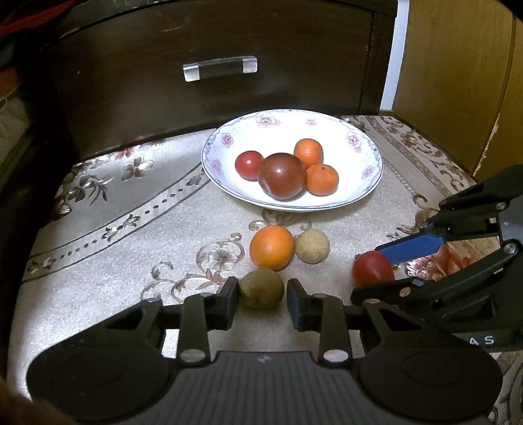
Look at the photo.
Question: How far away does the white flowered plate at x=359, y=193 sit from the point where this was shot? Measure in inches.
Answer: about 7.6 inches

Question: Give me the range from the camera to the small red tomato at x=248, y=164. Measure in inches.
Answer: about 8.7 inches

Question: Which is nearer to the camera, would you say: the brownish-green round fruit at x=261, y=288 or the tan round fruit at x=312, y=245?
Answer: the brownish-green round fruit

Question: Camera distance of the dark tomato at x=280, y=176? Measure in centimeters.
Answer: about 19.6 centimeters

